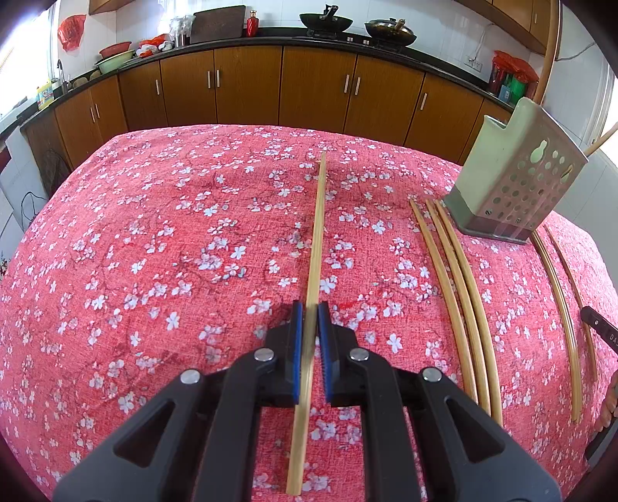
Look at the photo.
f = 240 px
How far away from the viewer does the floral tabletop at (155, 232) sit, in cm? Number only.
15.0
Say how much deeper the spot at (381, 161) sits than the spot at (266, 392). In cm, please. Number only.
18.1
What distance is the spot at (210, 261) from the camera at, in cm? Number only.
14.1
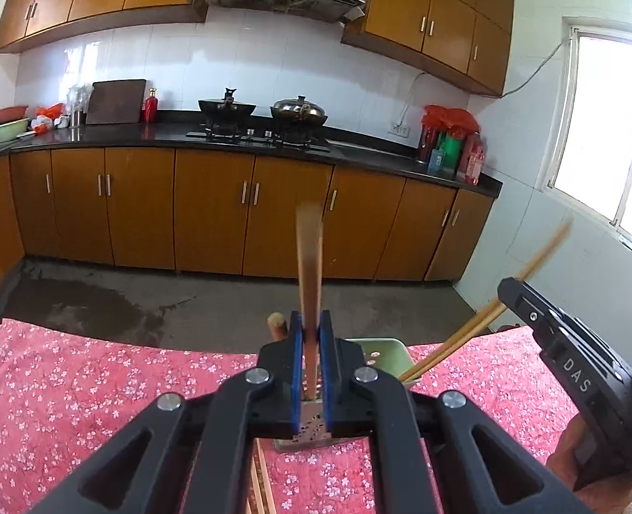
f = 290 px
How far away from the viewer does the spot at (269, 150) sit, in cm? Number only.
121.1
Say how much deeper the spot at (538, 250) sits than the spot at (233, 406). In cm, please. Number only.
124.2
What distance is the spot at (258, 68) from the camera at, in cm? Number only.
144.8
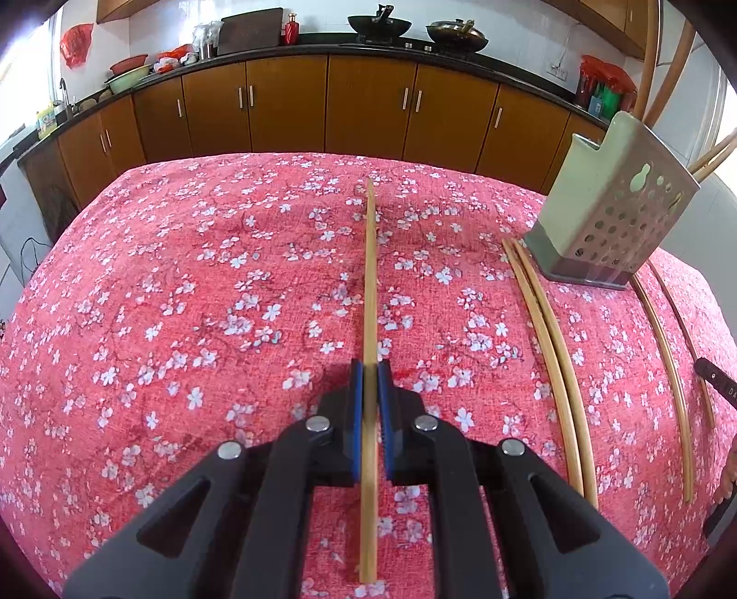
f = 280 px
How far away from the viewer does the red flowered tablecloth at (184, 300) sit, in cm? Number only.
14.0
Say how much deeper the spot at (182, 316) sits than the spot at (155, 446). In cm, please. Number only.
4.5
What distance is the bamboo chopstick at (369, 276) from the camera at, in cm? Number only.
16.1
